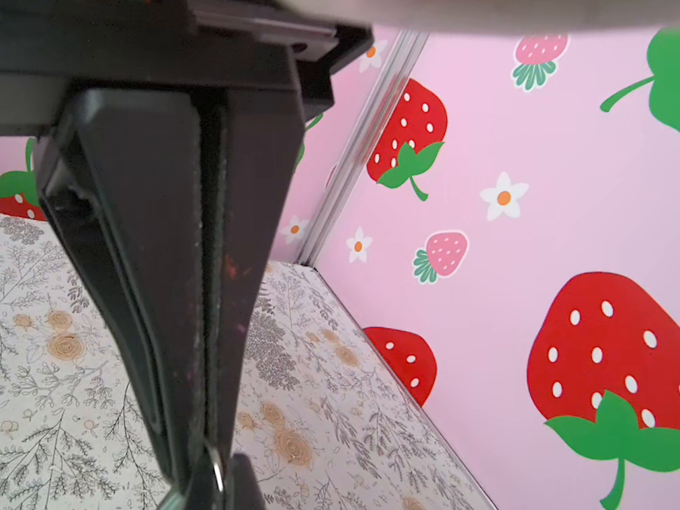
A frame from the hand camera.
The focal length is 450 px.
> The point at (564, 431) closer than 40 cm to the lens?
No.
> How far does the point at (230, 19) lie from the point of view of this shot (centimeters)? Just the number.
8.7
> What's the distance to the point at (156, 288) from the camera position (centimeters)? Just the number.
7.7
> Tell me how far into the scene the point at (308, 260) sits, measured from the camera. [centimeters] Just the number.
94.4
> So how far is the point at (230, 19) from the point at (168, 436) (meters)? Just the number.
0.081
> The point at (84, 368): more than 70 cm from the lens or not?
No.
